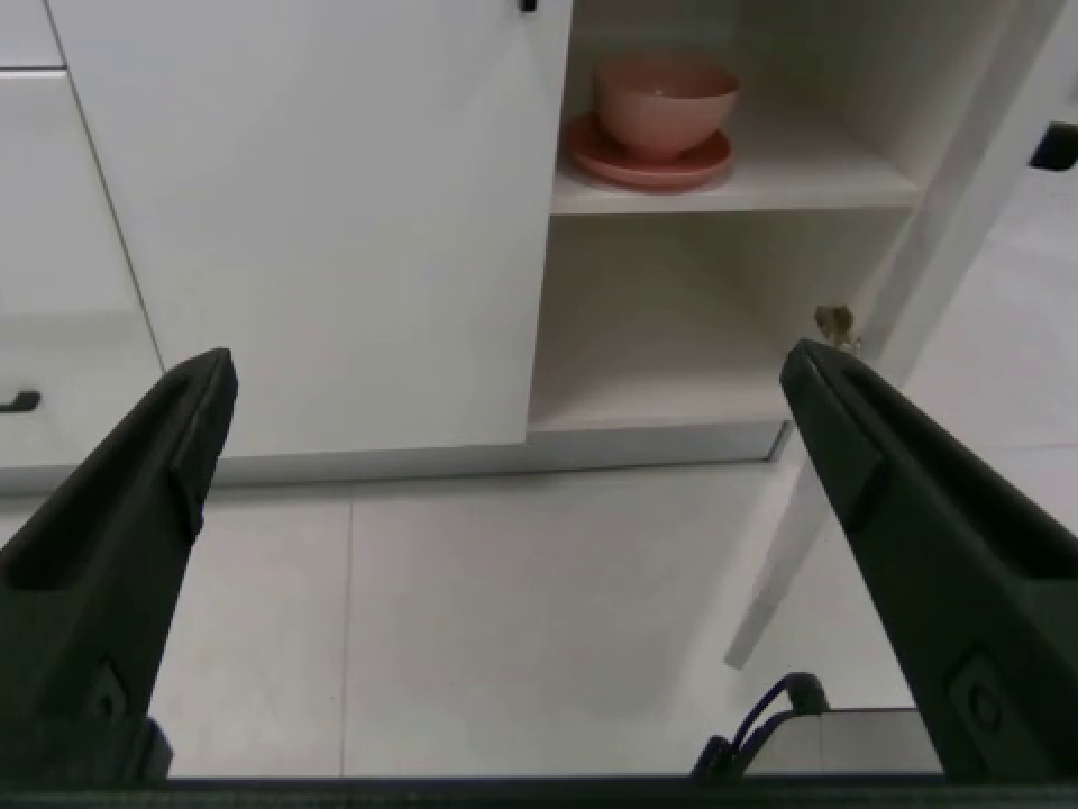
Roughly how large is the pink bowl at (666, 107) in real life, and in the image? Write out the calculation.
Actual span ≈ 12.8 cm
Edge pixels: (596, 107), (731, 107)
Apparent span = 731 - 596 = 135 px
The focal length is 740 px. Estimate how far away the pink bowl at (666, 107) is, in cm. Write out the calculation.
Distance from the camera = focal length × actual span / apparent span = 740 × 12.8 / 135 = 70.2 cm
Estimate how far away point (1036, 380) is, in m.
1.16
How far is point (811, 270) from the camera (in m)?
0.91
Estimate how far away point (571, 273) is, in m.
1.07
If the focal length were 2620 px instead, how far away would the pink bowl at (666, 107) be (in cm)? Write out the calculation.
Distance from the camera = focal length × actual span / apparent span = 2620 × 12.8 / 135 = 248.4 cm
